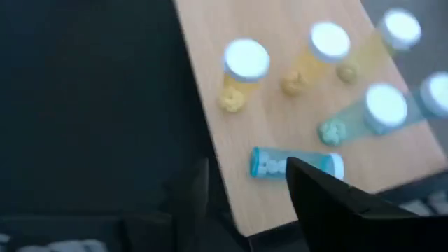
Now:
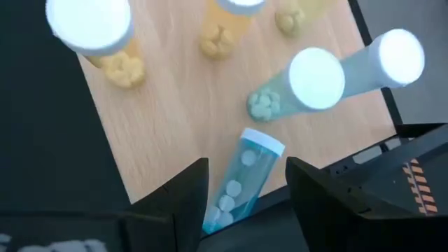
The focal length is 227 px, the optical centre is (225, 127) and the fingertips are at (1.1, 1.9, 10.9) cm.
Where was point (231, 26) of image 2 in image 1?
[314, 71]
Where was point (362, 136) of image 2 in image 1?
[417, 164]
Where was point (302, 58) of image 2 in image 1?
[376, 90]
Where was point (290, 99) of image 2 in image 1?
[366, 118]
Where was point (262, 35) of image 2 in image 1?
[327, 81]
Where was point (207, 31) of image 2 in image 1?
[291, 75]
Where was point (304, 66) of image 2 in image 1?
[377, 96]
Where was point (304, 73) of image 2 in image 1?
[377, 100]
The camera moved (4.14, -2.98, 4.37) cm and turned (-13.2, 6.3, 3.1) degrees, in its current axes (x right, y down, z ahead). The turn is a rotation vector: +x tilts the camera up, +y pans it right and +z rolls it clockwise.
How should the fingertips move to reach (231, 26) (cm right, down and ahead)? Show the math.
Match in image 1: (314, 71)
Lens distortion: small
Corrected for the turn = (314, 71) rotated by (13.2, -6.3, -3.1) degrees = (288, 10)
Shift in x = 288 - 231 = 57 px
Pixels from centre = 288 - 225 = 63 px
Depth = (focal length × move right - pixels from centre × move ahead) / shift = (227 × 4.14 - 63 × 4.37) / 57 = (939.78 - 275.31) / 57 = 664.47 / 57 = 11.7 cm
Right of the camera = (x - centre x) × depth / focal length = (231 - 225) × 11.7 / 227 = 0.3 cm
Down from the camera = (y - centre y) × depth / focal length = (26 - 127) × 11.7 / 227 = -5.2 cm
Offset = (right, down, depth) - fingertips = (0.3, -5.2, 11.7) - (1.1, 1.9, 10.9) = (-0.8, -7.1, 0.8) cm
Would the fingertips close on that exact spot? no
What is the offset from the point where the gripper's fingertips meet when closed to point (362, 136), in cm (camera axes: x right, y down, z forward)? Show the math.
Match in image 1: (417, 164)
Lens distortion: small
Corrected for the turn = (417, 164) rotated by (13.2, -6.3, -3.1) degrees = (377, 102)
Shift in y = 102 - 136 = -34 px
Pixels from centre = 102 - 127 = -25 px
Depth = (focal length × move down - pixels from centre × move ahead) / shift = (227 × (-2.98) - (-25) × 4.37) / (-34) = (-676.46 - (-109.25)) / (-34) = -567.21 / (-34) = 16.7 cm
Right of the camera = (x - centre x) × depth / focal length = (362 - 225) × 16.7 / 227 = 10.1 cm
Down from the camera = (y - centre y) × depth / focal length = (136 - 127) × 16.7 / 227 = 0.7 cm
Offset = (right, down, depth) - fingertips = (10.1, 0.7, 16.7) - (1.1, 1.9, 10.9) = (9.0, -1.2, 5.8) cm
Would the fingertips close on that exact spot? no
